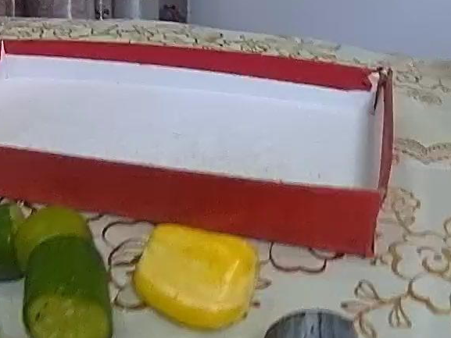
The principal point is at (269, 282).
<question>If the camera's axes are x right, y down, z forward, what are the coordinates of the yellow chunk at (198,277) relative to the camera, in cm?</question>
<answer>-2.4, 1.4, 22.3</answer>
